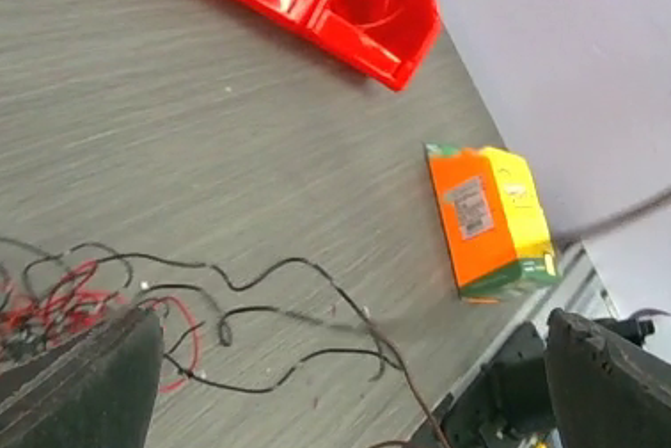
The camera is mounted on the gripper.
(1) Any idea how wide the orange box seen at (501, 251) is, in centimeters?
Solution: It's about 8.8 cm across.
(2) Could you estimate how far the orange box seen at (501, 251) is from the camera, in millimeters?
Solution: Roughly 604 mm.
